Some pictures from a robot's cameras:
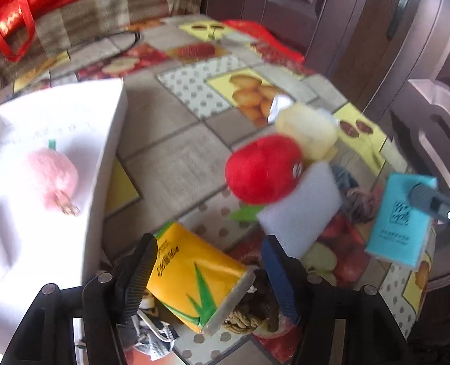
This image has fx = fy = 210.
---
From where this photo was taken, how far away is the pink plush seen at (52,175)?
12.5cm
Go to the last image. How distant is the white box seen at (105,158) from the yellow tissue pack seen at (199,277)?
12.3cm
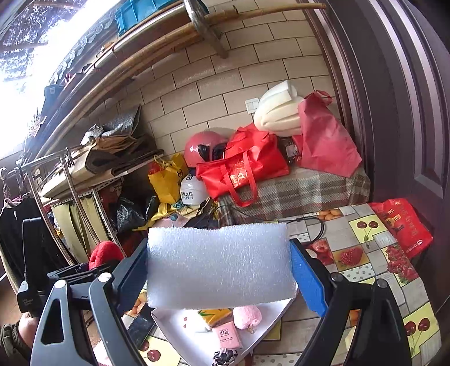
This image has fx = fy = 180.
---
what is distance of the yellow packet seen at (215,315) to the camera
31.8cm
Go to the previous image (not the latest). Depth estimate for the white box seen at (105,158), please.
15.2cm
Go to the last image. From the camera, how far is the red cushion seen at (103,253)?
19.5cm
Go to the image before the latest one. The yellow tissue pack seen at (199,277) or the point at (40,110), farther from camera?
the point at (40,110)
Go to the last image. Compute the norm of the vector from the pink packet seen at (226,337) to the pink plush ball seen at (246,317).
6.4cm
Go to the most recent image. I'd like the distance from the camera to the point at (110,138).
80.5cm
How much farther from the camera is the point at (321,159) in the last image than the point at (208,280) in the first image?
53.1cm
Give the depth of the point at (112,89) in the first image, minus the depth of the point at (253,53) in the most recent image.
-64.4cm
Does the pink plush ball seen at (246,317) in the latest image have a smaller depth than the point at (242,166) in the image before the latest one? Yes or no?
no
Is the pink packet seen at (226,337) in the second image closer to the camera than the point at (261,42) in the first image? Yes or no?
yes
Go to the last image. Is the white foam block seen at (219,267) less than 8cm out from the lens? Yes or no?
no
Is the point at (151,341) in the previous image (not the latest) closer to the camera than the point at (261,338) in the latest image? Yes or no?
yes
